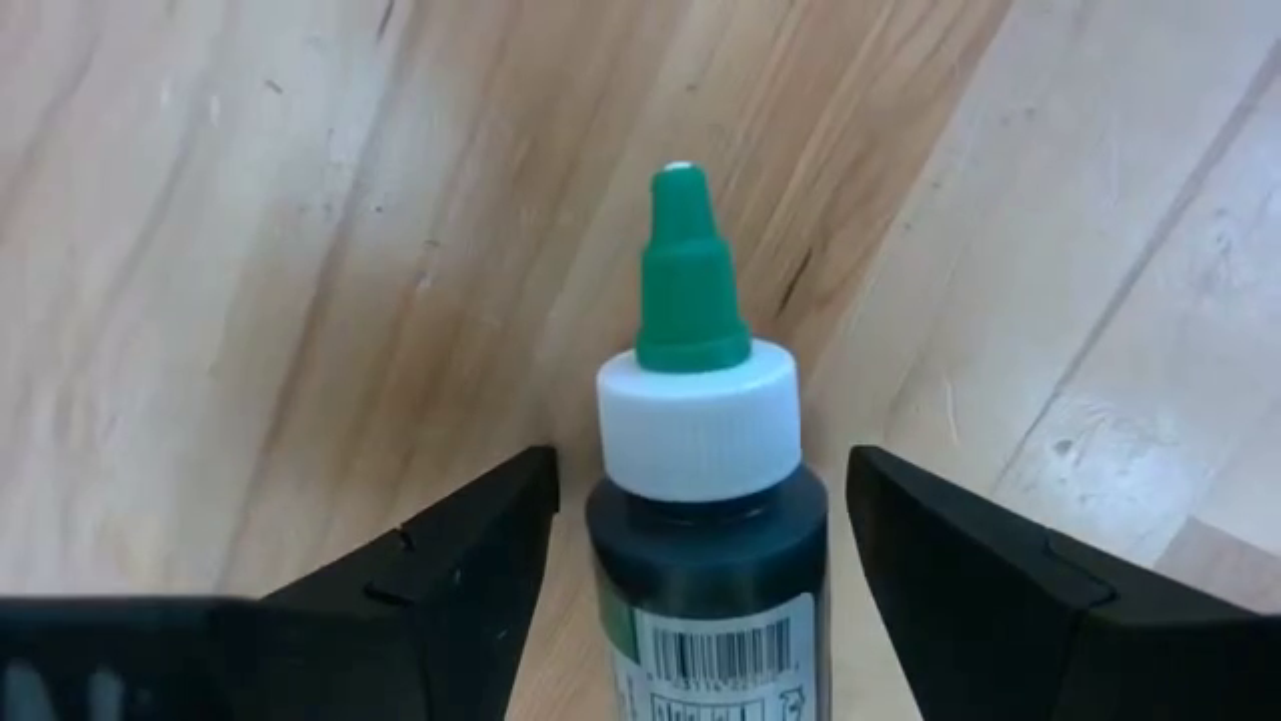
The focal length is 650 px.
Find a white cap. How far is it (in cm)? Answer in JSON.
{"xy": [701, 429], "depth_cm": 7.8}
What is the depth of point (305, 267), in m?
0.09
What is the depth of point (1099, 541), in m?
0.12
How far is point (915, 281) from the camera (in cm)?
10.2
